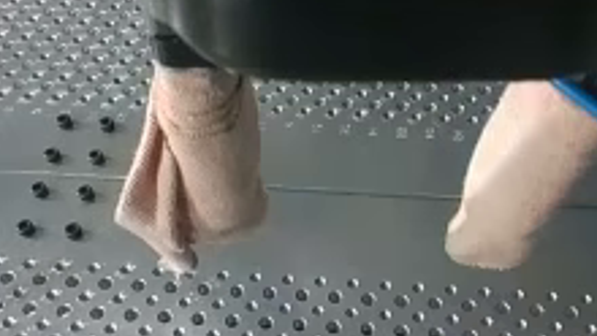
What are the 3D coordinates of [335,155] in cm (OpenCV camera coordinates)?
(2.5, -0.8, 56.4)

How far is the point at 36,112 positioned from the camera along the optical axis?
0.593 meters

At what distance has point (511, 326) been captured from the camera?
0.482 m

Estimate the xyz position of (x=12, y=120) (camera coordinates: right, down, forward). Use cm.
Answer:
(-20.1, -3.4, 58.8)

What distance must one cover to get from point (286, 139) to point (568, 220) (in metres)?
0.196

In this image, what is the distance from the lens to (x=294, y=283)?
0.502m

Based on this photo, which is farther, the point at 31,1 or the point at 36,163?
the point at 31,1

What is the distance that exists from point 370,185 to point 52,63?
0.260 meters

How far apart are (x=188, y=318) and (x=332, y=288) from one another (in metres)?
0.087

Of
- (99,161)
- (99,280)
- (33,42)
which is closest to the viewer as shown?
(99,280)

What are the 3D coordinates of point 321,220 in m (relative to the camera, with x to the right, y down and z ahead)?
(0.015, 0.034, 0.530)

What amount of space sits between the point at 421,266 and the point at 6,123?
0.306 m

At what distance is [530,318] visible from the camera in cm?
48.4

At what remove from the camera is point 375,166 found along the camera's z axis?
21.92 inches

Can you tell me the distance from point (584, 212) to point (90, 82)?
35.9 centimetres

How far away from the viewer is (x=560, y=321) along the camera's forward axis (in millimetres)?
483

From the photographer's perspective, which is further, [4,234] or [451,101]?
[451,101]

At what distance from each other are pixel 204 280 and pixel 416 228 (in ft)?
0.450

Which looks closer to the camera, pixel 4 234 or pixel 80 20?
pixel 4 234

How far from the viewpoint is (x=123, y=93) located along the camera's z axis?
604mm

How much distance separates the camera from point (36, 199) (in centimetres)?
54.5

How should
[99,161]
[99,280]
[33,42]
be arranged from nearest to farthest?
[99,280], [99,161], [33,42]

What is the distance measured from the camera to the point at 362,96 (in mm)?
598
